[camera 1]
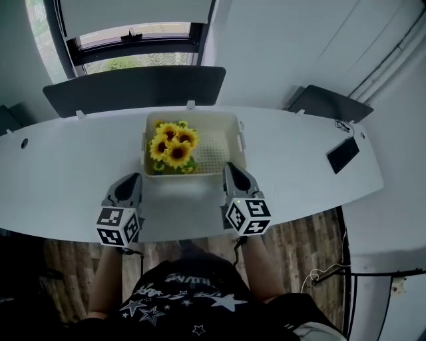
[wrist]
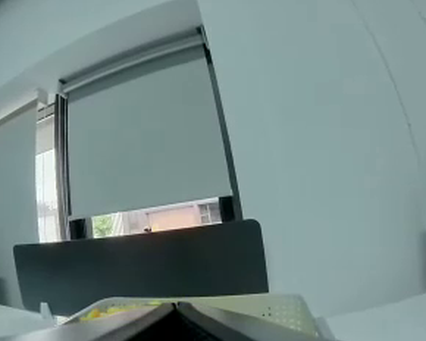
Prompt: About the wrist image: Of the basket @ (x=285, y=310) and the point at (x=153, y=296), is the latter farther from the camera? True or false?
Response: true

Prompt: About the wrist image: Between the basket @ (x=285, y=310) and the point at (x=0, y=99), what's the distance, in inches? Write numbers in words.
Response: fifty-six inches

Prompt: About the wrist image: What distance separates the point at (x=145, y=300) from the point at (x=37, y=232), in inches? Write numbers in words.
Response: thirty-one inches

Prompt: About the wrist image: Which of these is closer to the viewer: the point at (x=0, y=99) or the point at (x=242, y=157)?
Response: the point at (x=242, y=157)

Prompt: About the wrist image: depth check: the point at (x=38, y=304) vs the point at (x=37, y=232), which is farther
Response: the point at (x=37, y=232)

